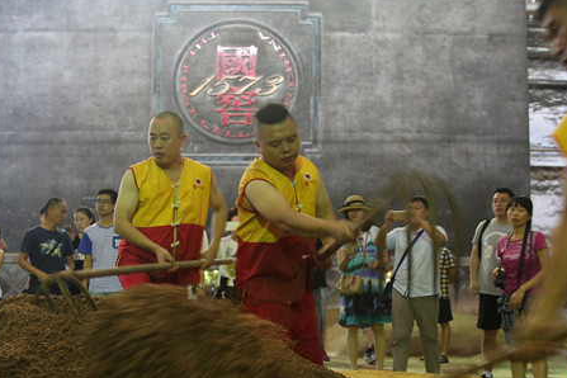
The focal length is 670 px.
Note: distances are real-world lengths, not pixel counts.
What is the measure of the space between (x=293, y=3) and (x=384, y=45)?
4.81 ft

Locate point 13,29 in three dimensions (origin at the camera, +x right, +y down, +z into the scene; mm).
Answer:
(-4013, -2335, 10168)

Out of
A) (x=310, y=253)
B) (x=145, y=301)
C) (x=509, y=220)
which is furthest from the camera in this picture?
(x=509, y=220)

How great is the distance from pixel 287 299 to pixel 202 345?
3.31 feet

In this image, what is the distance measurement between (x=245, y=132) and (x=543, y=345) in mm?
8047

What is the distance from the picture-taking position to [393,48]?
10.1 m

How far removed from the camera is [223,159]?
31.2 ft

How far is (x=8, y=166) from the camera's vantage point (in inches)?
385

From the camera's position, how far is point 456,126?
990 centimetres

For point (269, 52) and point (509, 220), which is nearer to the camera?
point (509, 220)

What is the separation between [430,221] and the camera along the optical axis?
2.72 metres

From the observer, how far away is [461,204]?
971cm

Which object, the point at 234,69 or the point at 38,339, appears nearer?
the point at 38,339

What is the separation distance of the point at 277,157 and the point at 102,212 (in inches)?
115

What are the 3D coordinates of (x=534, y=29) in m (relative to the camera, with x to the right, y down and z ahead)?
(5.31, -3.32, 14.67)

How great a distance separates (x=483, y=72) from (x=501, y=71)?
0.86 ft

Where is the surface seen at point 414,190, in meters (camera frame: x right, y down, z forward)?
(1.62, 0.04, 8.34)

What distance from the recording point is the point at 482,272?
18.3 ft

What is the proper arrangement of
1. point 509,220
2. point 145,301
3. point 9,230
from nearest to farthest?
point 145,301 < point 509,220 < point 9,230

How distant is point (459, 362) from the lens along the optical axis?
8376 millimetres

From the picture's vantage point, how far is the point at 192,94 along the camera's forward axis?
9764mm

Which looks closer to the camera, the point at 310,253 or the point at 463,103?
the point at 310,253

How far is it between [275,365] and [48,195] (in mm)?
8186
